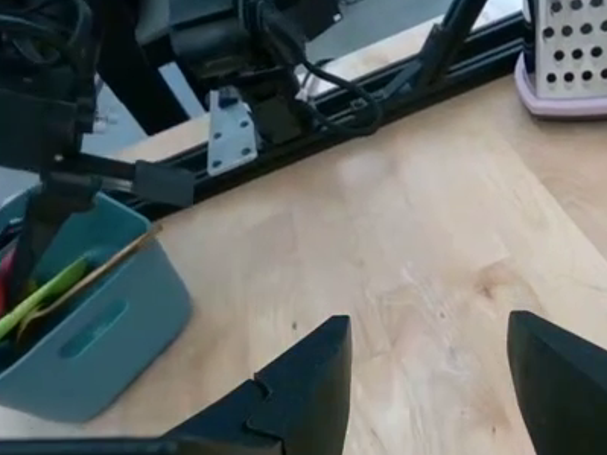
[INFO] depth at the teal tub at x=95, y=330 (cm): 33.3
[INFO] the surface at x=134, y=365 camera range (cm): 35.9
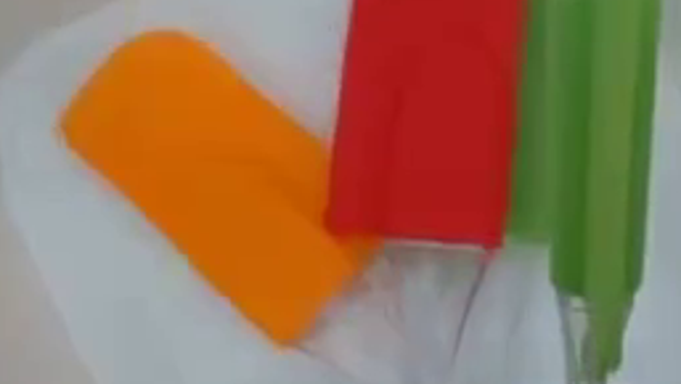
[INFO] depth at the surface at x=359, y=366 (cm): 16.4
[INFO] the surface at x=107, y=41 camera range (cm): 17.9
